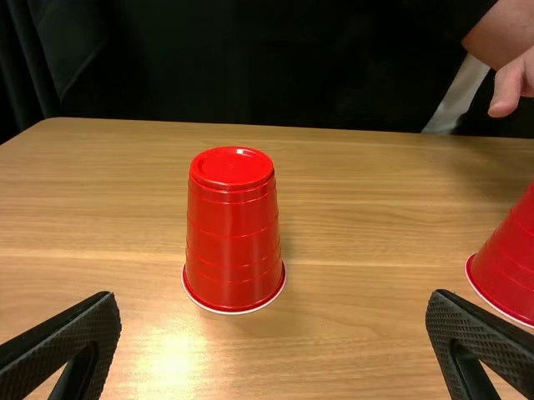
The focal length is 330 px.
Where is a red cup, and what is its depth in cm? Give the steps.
Location: (234, 270)
Opposite edges: (233, 147), (233, 312)
Size in pixels = 312 - 147 = 165 px
True size ~ 13.4 cm
Distance = focal length * true size / size in pixels = 330 * 13.4 / 165 = 26.8 cm
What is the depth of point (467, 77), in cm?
62.2
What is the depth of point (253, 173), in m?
0.228
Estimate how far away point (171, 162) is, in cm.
47.2
